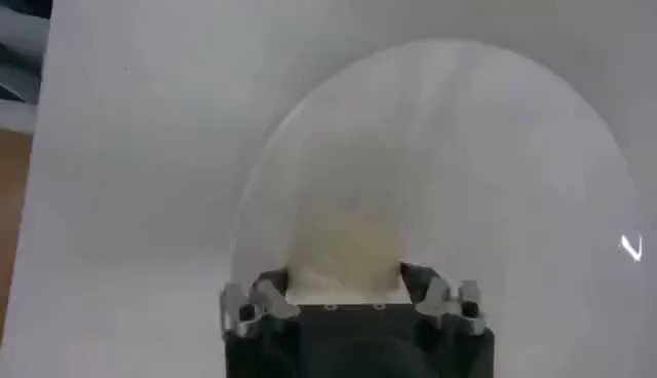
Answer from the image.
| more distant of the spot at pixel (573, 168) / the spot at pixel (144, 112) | The spot at pixel (573, 168) |
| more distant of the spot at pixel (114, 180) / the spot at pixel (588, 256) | The spot at pixel (588, 256) |
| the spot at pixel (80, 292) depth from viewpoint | 21 cm |
